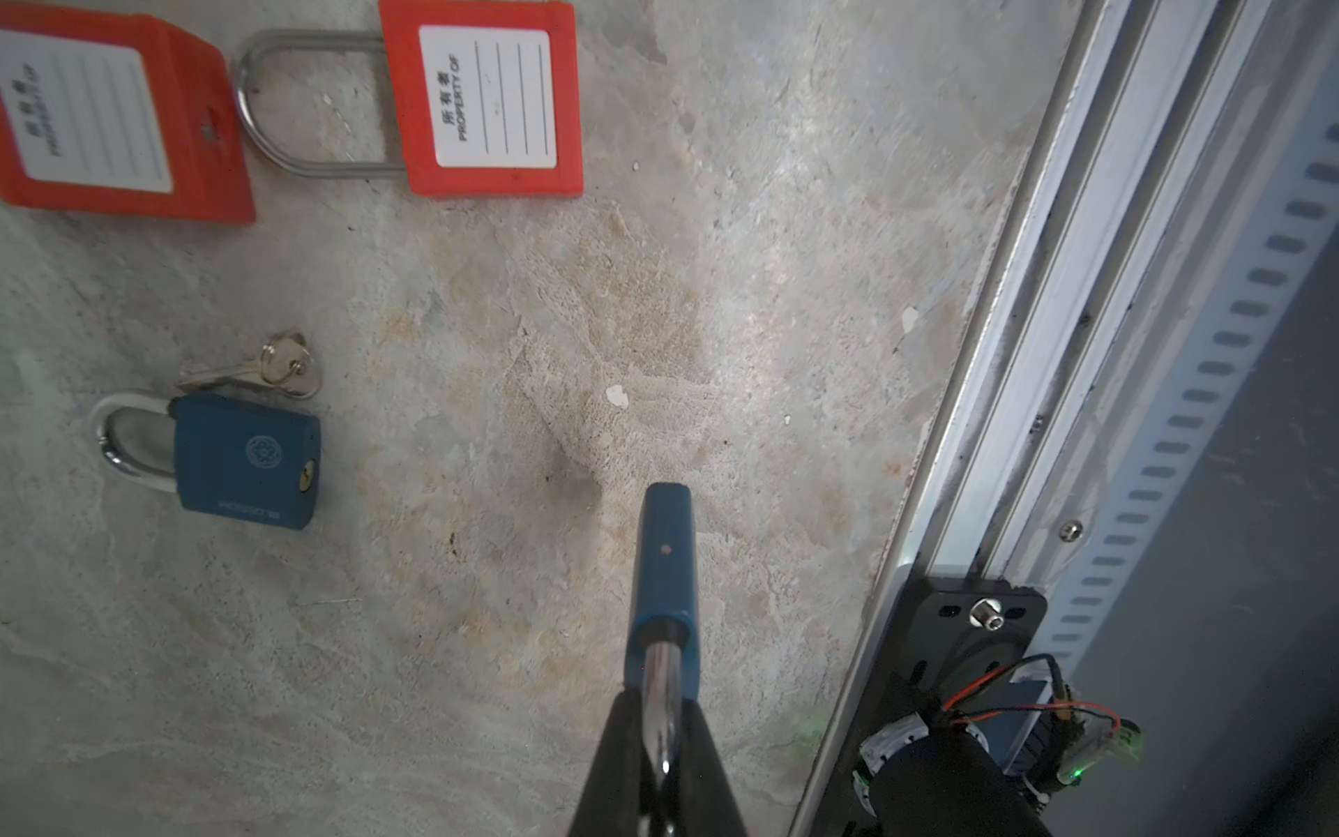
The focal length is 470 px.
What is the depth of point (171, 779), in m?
0.206
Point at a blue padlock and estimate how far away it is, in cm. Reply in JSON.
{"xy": [244, 448], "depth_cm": 14.5}
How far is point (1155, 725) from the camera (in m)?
0.281
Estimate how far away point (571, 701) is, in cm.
22.0
